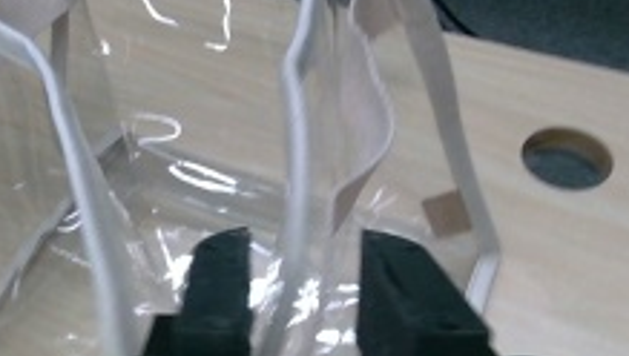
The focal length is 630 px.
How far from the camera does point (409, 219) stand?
35.6cm

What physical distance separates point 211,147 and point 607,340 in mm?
246

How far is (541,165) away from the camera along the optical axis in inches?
14.98

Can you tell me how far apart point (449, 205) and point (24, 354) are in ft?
0.807

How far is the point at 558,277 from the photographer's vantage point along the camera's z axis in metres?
0.328

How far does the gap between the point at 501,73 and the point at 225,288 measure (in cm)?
37.8

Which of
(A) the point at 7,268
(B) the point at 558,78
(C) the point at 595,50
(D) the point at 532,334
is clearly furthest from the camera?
(C) the point at 595,50

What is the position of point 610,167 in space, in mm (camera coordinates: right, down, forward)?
(168, -4, 376)

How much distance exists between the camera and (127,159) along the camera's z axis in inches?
15.61

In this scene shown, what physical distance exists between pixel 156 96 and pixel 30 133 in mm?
89

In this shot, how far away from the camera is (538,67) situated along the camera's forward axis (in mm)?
433

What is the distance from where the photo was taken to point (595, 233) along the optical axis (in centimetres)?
34.4

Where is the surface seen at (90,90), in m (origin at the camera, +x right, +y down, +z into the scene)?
(-0.161, -0.063, 0.441)

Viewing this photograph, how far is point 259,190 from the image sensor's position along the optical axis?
373 mm

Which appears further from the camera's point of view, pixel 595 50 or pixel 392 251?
pixel 595 50

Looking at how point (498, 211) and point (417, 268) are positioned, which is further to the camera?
point (498, 211)

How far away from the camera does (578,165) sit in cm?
38.1

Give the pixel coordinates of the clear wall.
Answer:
(320, 113)
